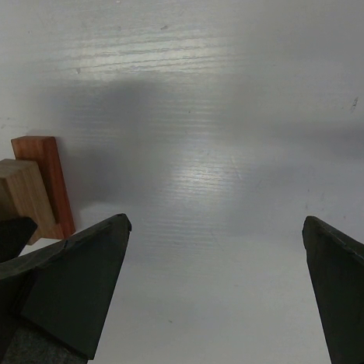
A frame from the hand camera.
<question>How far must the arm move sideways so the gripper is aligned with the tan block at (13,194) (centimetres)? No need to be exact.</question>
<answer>15 centimetres left</answer>
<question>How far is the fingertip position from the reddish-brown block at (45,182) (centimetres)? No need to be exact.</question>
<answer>17 centimetres</answer>
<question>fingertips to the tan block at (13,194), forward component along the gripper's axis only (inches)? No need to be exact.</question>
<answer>2 inches</answer>
